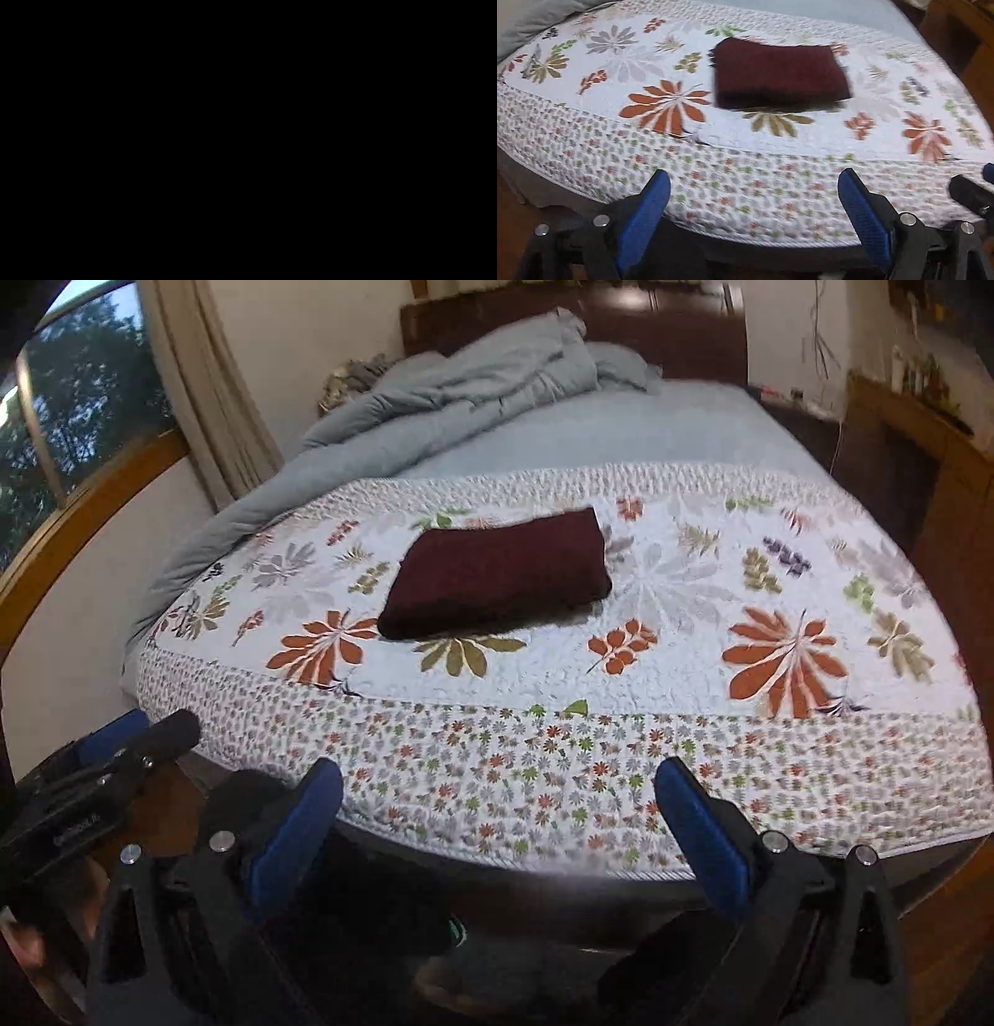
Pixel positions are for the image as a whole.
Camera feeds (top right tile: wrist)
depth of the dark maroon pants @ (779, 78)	48.4 centimeters
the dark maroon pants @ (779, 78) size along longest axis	30.1 centimeters
